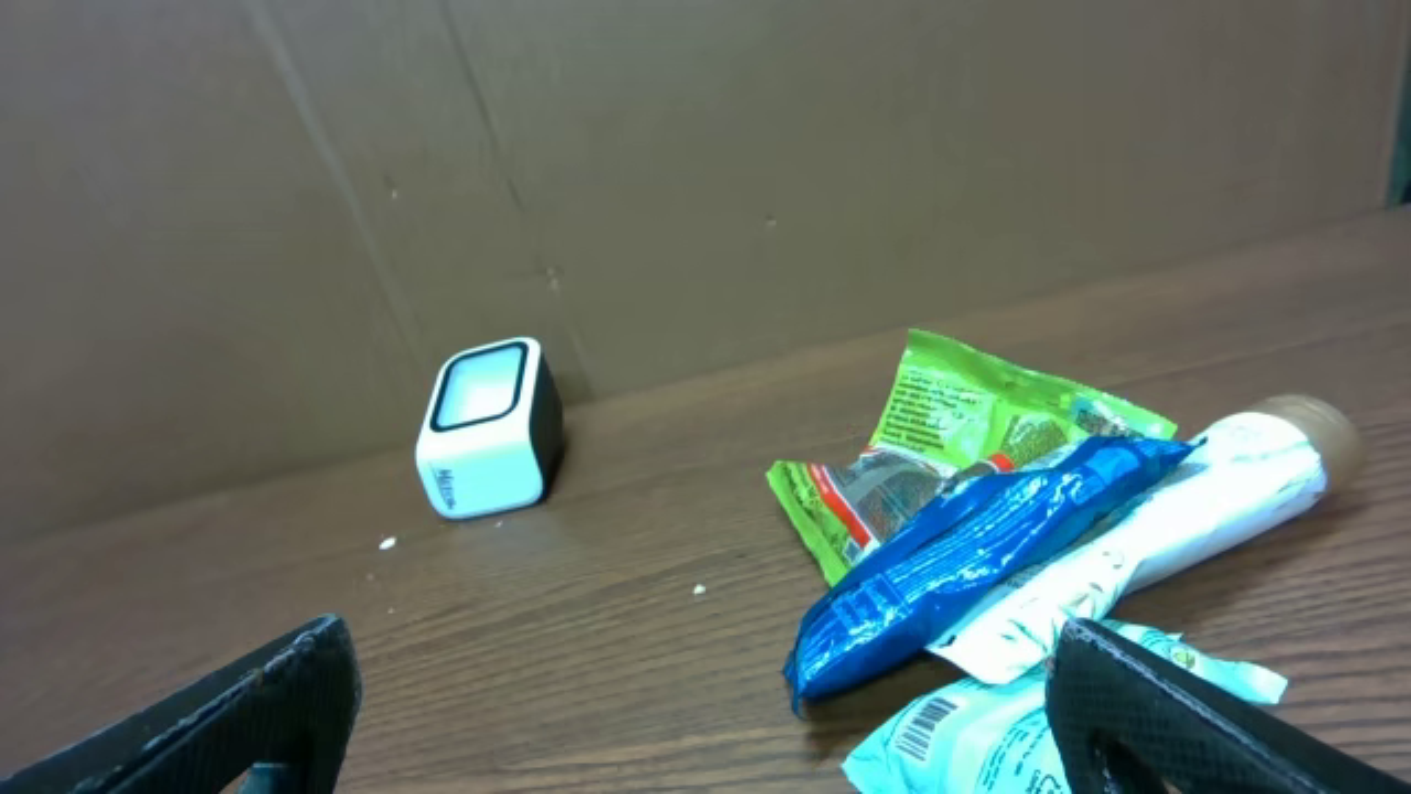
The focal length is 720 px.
(1) Which vertical rule-of-thirds line is the bright green snack packet at pixel <982, 415> farther from: right or left?
Solution: left
(2) Would cropping away the right half of this picture keep the bright green snack packet at pixel <982, 415> in view?
Solution: no
(3) Which half of the picture (left or right) would you mask so that the blue packet at pixel <997, 528> disappears?
Solution: right
